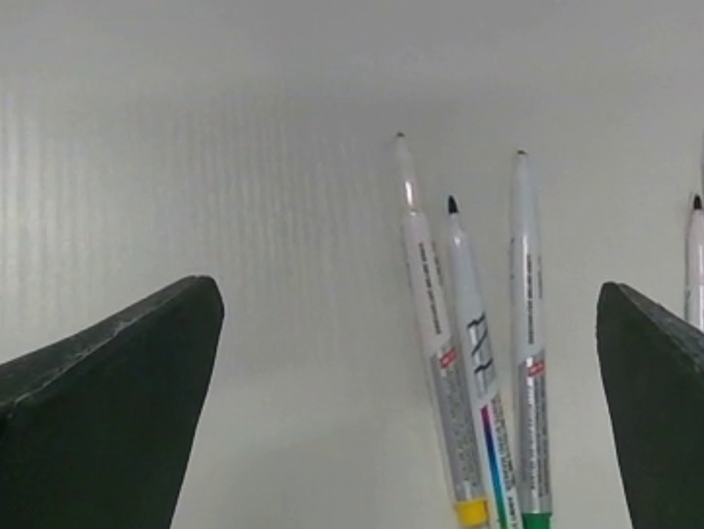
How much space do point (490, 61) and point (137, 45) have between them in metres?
0.125

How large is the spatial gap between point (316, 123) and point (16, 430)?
18.8 cm

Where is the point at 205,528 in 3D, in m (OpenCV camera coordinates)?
(-0.042, 0.076, 0.233)

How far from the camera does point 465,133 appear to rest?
27.1 cm

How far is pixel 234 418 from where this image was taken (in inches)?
9.43

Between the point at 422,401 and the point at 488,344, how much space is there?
29 mm

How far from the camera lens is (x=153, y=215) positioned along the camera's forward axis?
0.247 m

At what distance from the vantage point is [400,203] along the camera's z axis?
261 mm

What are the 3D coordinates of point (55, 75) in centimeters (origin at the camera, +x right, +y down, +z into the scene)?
(-9.4, -6.1, 25.1)

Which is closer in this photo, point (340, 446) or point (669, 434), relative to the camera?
point (669, 434)

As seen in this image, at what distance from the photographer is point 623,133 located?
0.282 metres

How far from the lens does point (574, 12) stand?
29.0cm

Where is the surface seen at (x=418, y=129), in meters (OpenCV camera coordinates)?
(0.024, -0.048, 0.268)

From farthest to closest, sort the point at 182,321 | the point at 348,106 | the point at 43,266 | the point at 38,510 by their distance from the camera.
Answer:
the point at 348,106, the point at 43,266, the point at 182,321, the point at 38,510

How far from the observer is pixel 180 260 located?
9.68 inches

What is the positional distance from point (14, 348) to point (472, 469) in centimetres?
14.3

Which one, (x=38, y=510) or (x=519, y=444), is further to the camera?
(x=519, y=444)

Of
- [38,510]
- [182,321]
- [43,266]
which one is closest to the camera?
[38,510]

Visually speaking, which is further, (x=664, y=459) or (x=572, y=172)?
(x=572, y=172)

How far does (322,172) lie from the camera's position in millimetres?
259

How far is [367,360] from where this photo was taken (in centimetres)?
25.0

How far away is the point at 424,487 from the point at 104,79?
0.166m

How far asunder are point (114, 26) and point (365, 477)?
16.8cm
